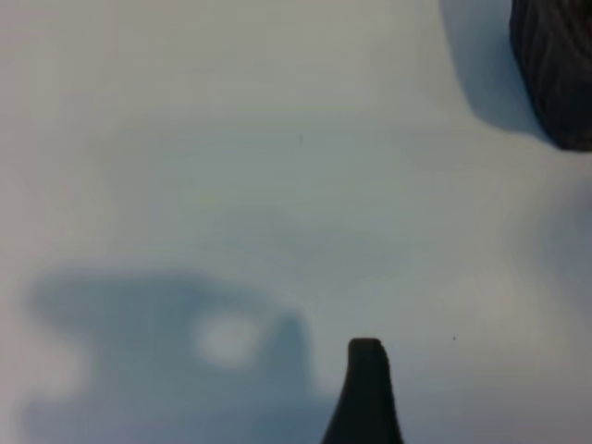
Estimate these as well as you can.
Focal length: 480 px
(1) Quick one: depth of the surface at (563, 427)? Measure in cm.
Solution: around 21.2 cm
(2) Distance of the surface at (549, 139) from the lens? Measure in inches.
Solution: around 11.2 in
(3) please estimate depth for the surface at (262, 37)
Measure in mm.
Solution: around 320 mm
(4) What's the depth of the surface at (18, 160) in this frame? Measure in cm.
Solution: around 27.0 cm
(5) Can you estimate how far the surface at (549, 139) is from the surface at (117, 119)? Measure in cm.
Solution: around 25.7 cm
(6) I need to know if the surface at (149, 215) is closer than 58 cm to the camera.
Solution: yes
